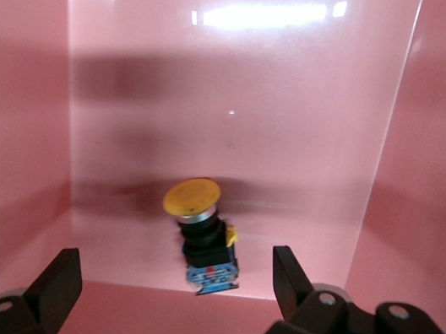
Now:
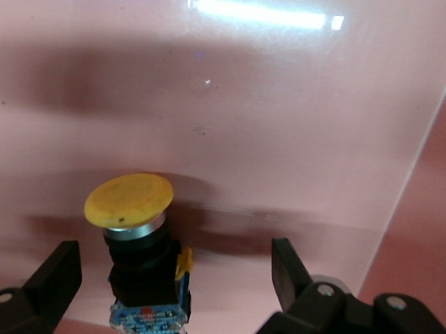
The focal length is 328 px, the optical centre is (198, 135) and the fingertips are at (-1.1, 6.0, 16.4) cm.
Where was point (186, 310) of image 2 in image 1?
[236, 267]
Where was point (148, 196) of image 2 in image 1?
[204, 194]
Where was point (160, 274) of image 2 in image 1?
[217, 243]
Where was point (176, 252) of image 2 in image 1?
[226, 229]
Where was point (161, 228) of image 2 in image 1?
[215, 214]
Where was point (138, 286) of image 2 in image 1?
[205, 252]
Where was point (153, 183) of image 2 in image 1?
[206, 185]
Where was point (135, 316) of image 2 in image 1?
[203, 274]
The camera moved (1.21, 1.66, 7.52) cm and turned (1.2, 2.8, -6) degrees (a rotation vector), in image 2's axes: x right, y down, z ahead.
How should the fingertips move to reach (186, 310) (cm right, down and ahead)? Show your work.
In image 1: (236, 267)
Lens distortion: small
Without the rotation = (236, 267) rotated by (-1.2, -2.8, 6) degrees = (206, 277)
Disparity in y = 277 - 310 = -33 px
Pixels from centre = 277 - 135 = 142 px
Depth = (focal length * move down - pixels from centre * move ahead) / disparity = (328 * 1.66 - 142 * 7.52) / (-33) = (544.48 - 1067.84) / (-33) = -523.36 / (-33) = 15.9 cm
Right of the camera = (x - centre x) * depth / focal length = (186 - 198) * 15.9 / 328 = -0.6 cm
Down from the camera = (y - centre y) * depth / focal length = (310 - 135) * 15.9 / 328 = 8.5 cm
Offset = (right, down, depth) - fingertips = (-0.6, 8.5, 15.9) - (-1.1, 6.0, 16.4) = (0.5, 2.5, -0.5) cm
Between the fingers? no
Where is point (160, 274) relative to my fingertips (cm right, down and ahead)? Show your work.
In image 1: (217, 243)
Lens distortion: small
Without the rotation = (217, 243) rotated by (-1.2, -2.8, 6) degrees = (189, 251)
Disparity in x = 189 - 160 = 29 px
Pixels from centre = 189 - 198 = -9 px
Depth = (focal length * move right - pixels from centre * move ahead) / disparity = (328 * 1.21 - (-9) * 7.52) / 29 = (396.88 - (-67.68)) / 29 = 464.56 / 29 = 16.0 cm
Right of the camera = (x - centre x) * depth / focal length = (160 - 198) * 16.0 / 328 = -1.9 cm
Down from the camera = (y - centre y) * depth / focal length = (274 - 135) * 16.0 / 328 = 6.8 cm
Offset = (right, down, depth) - fingertips = (-1.9, 6.8, 16.0) - (-1.1, 6.0, 16.4) = (-0.8, 0.8, -0.4) cm
Between the fingers? yes
